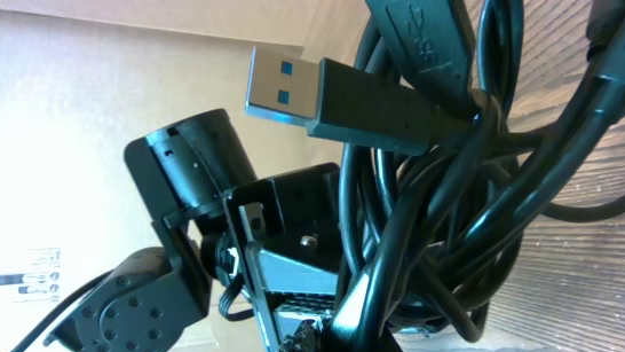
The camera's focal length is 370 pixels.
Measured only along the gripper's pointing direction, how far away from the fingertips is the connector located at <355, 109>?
about 11 millimeters
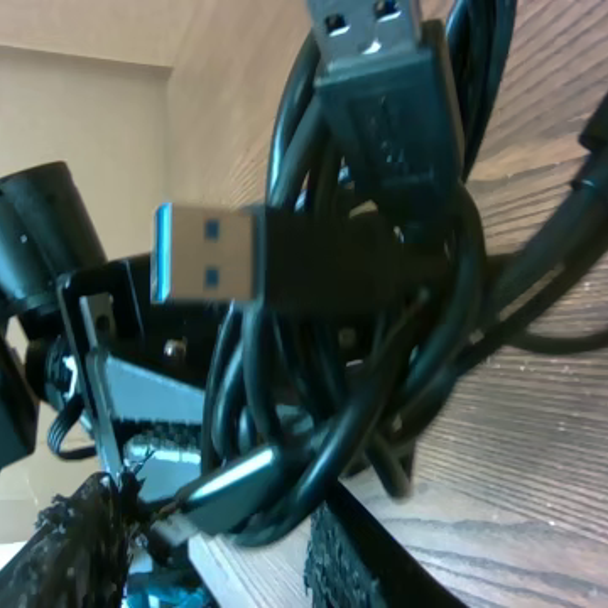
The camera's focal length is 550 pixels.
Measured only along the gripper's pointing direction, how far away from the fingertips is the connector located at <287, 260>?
about 5 millimeters
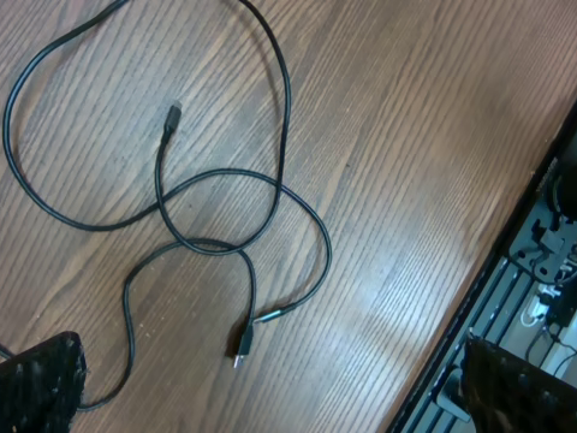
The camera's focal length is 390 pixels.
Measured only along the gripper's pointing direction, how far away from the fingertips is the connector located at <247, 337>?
about 213 millimeters
